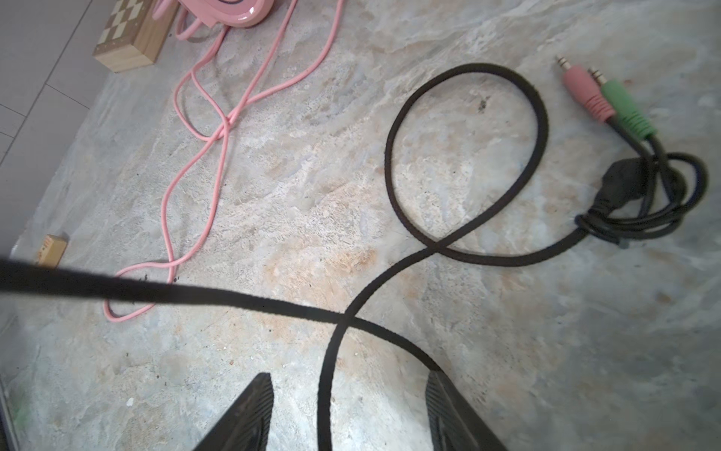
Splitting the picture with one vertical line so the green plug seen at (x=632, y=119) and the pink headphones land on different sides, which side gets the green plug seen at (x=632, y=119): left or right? right
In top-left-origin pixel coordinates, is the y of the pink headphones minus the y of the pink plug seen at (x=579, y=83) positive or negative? negative
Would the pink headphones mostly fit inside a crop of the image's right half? no
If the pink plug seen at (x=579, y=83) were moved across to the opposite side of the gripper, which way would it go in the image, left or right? left
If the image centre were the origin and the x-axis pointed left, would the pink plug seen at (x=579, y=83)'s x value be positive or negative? negative
